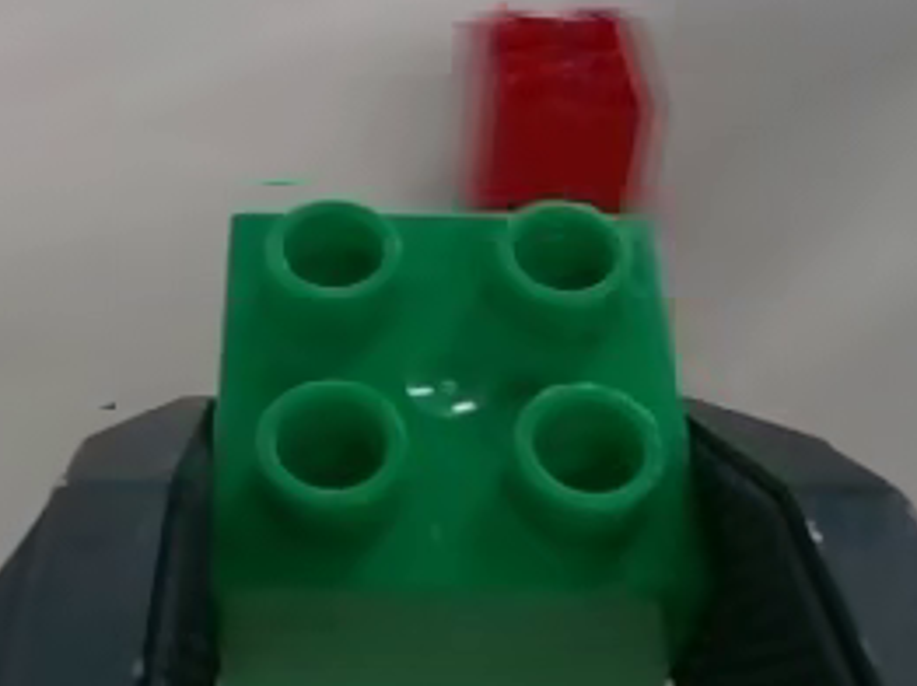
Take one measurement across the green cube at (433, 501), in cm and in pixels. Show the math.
Real size ≈ 3.0 cm
Edge pixels: (215, 498), (680, 505)
Size in pixels = √((680 - 215)² + (505 - 498)²) = 465 px
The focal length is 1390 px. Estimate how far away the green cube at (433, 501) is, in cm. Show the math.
Depth = focal length · real size / size in pixels = 1390 · 3.0 / 465 = 9.0 cm
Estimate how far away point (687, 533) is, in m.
0.087
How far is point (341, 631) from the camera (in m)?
0.090
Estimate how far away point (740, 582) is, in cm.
8.2
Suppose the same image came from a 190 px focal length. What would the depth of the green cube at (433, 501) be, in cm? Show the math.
Depth = focal length · real size / size in pixels = 190 · 3.0 / 465 = 1.2 cm
